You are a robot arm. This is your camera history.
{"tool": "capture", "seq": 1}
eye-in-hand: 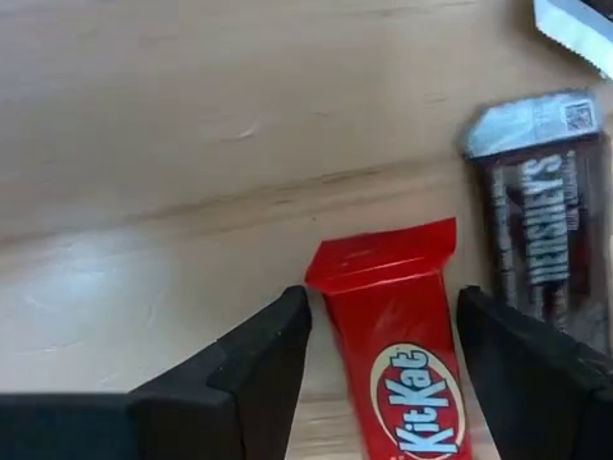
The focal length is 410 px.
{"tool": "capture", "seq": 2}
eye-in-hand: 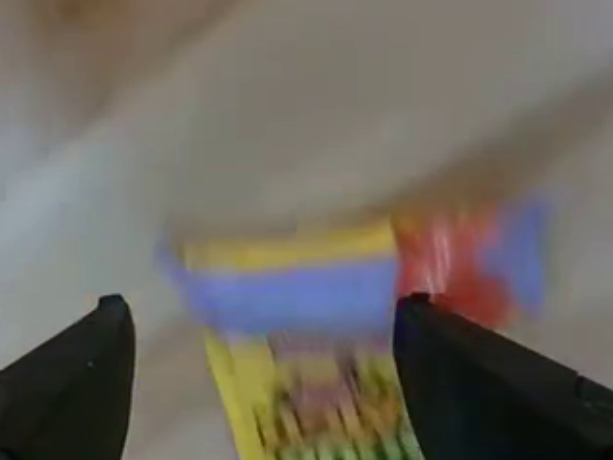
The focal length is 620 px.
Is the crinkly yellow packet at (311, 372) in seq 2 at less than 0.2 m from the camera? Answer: yes
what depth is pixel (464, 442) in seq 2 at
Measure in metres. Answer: roughly 0.088 m
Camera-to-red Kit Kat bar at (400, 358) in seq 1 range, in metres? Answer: roughly 0.100 m
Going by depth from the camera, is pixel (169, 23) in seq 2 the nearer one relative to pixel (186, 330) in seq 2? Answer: yes
